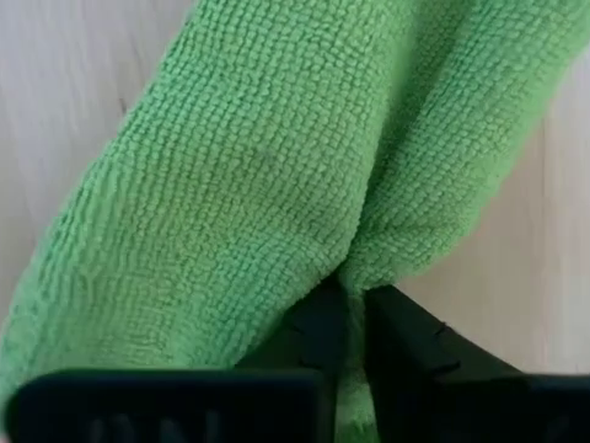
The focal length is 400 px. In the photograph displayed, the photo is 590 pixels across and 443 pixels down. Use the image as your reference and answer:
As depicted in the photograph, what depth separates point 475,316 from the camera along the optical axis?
0.100 metres

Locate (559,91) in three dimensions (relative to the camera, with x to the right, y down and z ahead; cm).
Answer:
(6.3, -3.1, 9.0)

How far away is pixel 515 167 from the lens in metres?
0.093

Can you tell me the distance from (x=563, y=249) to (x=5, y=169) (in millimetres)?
130

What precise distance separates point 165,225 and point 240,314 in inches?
1.01

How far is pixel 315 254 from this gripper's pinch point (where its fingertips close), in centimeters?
2.6

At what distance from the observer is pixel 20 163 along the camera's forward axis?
0.084 m

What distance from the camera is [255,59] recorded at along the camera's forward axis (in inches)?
3.15

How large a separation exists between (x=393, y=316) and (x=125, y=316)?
0.191 feet

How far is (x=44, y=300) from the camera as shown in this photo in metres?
0.084

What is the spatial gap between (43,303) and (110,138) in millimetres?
37

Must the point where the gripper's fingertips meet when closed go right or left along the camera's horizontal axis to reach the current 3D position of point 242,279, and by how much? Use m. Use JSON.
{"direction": "left", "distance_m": 0.028}

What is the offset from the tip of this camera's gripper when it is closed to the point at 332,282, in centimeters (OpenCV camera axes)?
(-0.7, -0.5, -1.3)

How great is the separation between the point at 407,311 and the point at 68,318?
0.232 feet

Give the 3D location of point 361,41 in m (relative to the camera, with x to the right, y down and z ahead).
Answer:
(0.014, -0.037, 0.080)

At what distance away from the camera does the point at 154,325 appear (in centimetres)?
9.2

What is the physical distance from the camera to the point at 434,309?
0.325 feet

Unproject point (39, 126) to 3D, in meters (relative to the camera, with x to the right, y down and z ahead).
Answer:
(-0.052, -0.019, 0.083)

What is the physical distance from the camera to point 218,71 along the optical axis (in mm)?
81

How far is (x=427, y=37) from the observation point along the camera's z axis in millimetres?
87

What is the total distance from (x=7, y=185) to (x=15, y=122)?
0.013 m
